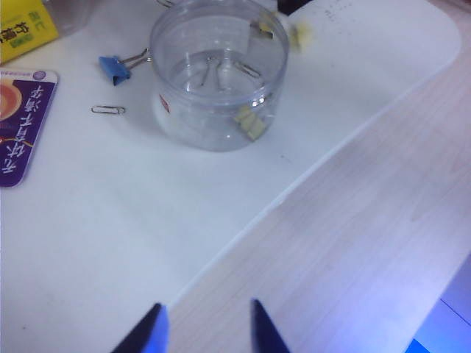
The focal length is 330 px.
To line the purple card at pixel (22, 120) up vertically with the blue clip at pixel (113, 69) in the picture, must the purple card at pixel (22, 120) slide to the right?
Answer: yes
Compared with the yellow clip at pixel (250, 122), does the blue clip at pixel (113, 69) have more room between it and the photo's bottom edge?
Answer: yes
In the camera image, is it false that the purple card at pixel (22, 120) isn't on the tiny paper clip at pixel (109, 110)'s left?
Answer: yes
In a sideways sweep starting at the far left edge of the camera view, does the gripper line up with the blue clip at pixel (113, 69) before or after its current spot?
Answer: before
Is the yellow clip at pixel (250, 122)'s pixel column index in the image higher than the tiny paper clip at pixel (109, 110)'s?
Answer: yes
